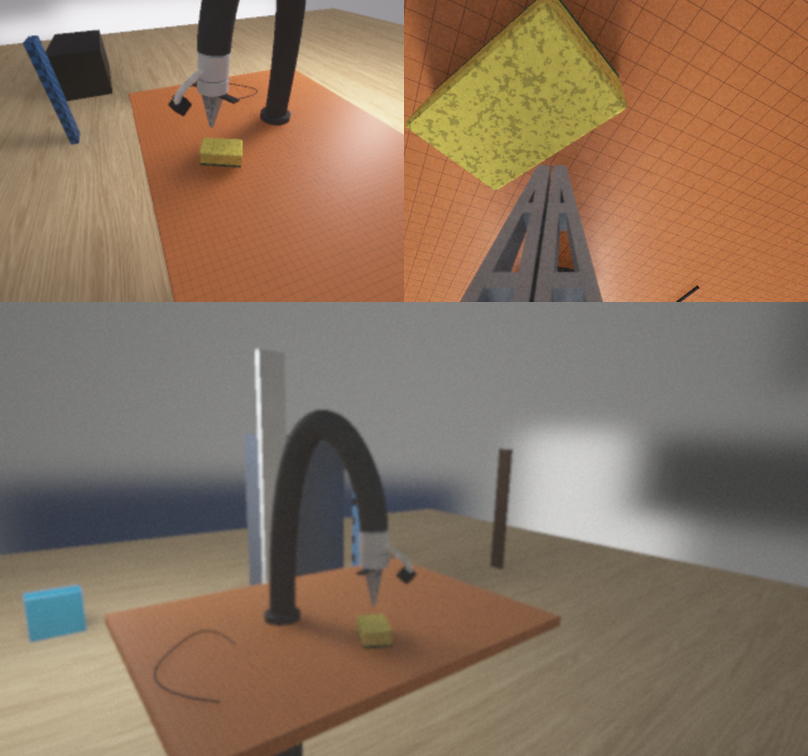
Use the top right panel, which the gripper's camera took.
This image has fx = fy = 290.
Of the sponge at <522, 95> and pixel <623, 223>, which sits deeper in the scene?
Pixel <623, 223>

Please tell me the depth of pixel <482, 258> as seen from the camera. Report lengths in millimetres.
Roughly 291 millimetres

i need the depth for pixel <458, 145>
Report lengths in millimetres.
Roughly 154 millimetres

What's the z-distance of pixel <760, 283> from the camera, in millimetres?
Roughly 360 millimetres

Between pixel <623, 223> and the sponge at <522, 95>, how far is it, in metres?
Roughly 0.172 metres

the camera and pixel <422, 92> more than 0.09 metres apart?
Yes

